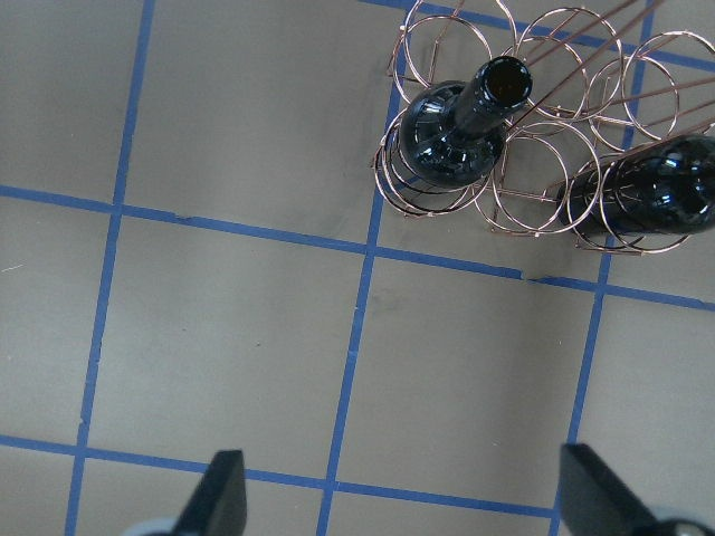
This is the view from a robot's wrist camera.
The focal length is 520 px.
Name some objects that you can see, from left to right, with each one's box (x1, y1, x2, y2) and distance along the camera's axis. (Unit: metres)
dark glass bottle: [399, 56, 532, 188]; 0.315 m
dark glass bottle: [570, 134, 715, 234]; 0.346 m

